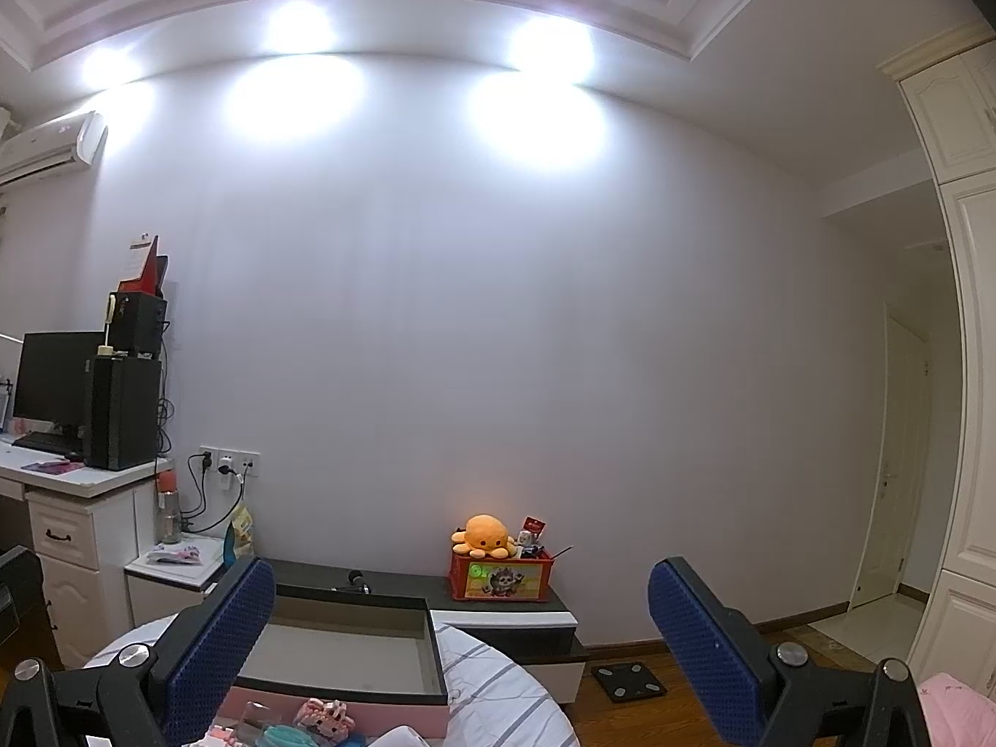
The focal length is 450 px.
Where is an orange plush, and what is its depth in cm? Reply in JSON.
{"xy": [486, 537], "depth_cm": 140.5}
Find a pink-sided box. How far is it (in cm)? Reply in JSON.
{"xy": [368, 652], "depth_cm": 52.5}
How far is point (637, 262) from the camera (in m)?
1.611
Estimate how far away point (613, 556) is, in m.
1.686
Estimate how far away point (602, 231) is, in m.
1.583
